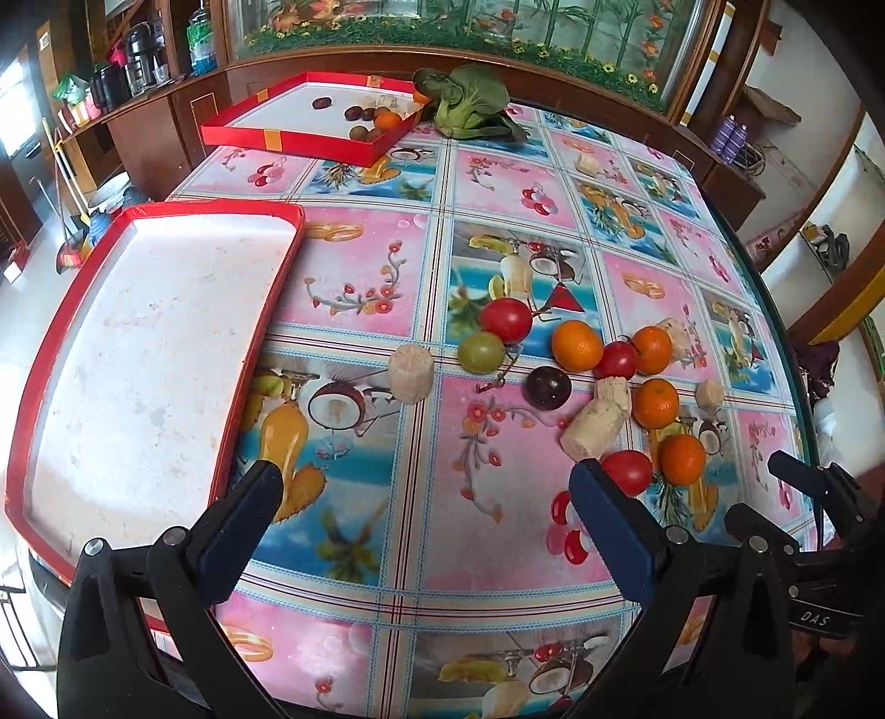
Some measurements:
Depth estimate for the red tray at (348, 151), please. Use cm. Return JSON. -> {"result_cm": 29.8}
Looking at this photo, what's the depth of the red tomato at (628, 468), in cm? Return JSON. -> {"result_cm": 16.3}
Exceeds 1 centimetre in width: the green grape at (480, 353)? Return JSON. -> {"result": true}
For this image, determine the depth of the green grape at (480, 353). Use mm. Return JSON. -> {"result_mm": 194}
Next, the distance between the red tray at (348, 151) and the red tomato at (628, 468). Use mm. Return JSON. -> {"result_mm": 366}
